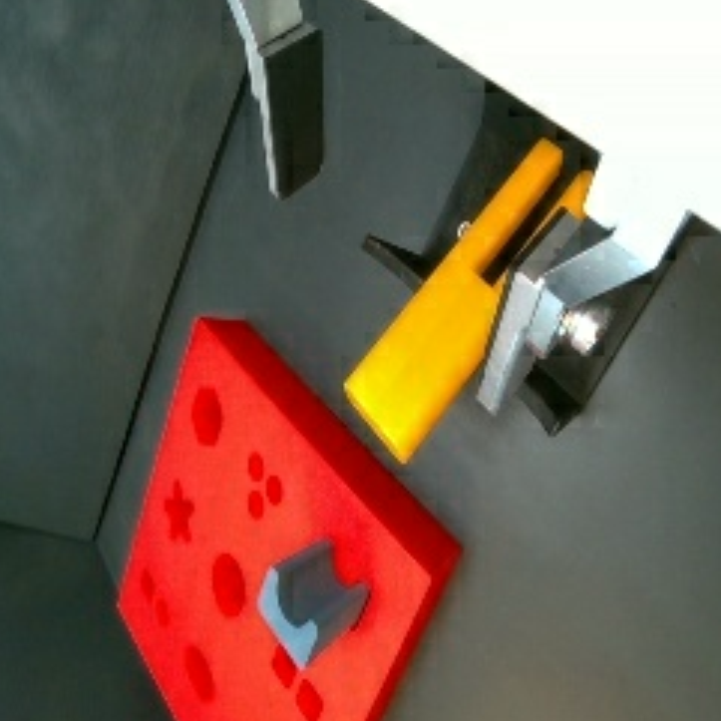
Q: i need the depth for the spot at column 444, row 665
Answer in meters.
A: Around 0.308m
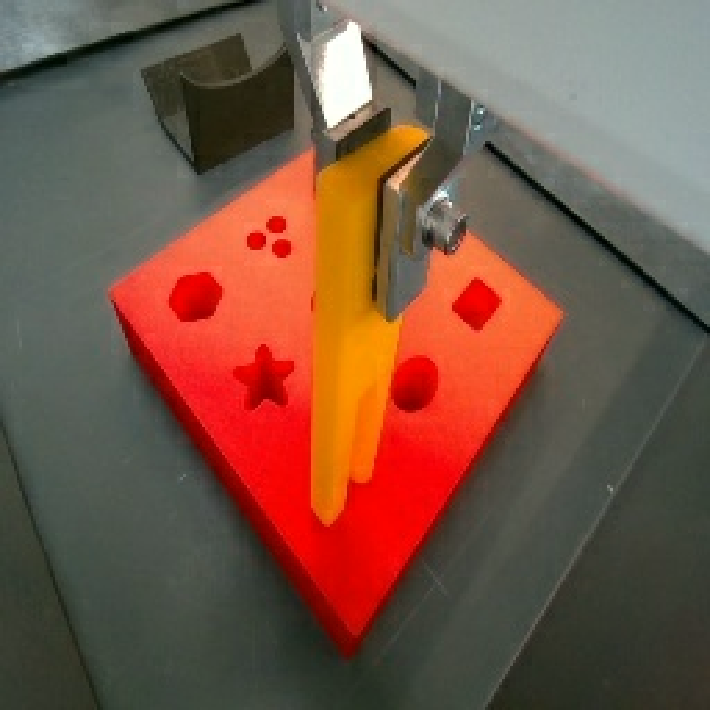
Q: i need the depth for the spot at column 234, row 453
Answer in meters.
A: Around 0.245m
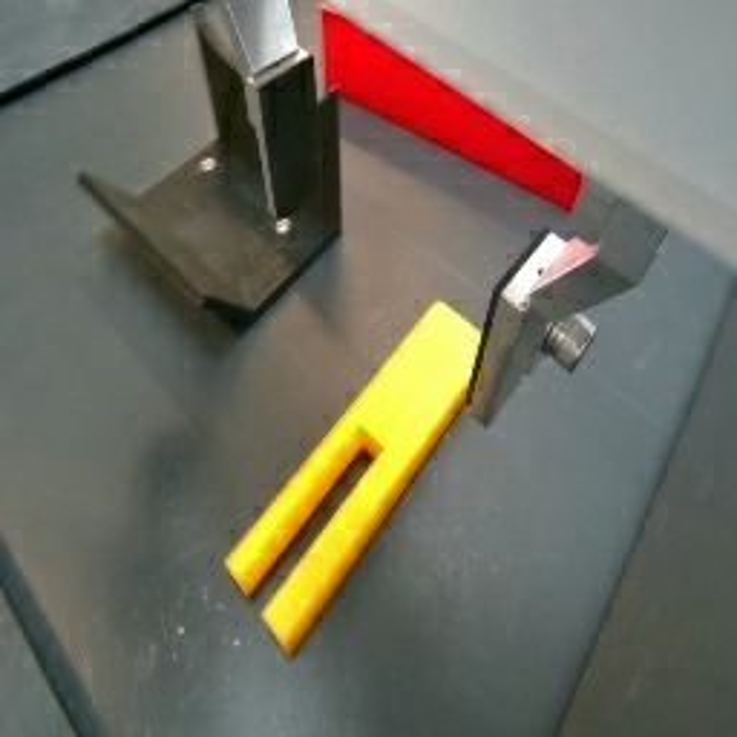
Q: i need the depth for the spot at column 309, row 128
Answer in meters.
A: Around 0.155m
